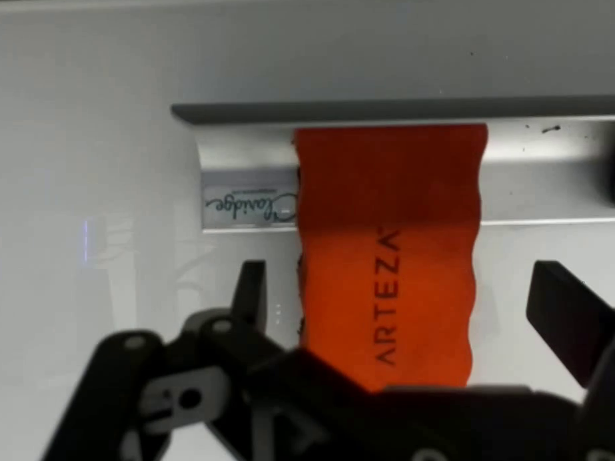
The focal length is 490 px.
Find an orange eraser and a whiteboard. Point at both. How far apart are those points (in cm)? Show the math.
Orange eraser: pixel (387, 282), depth ≈ 14.7 cm
Whiteboard: pixel (41, 134), depth ≈ 19.4 cm
Difference across the image ≈ 13.9 cm
Depth difference = 19.4 - 14.7 = 4.7 cm
Total distance = sqrt(difference across the image^2 + depth difference^2) = sqrt(13.9^2 + 4.7^2) = 14.7 cm
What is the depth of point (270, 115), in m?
0.131
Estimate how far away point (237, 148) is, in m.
0.171
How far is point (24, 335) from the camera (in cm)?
20.4
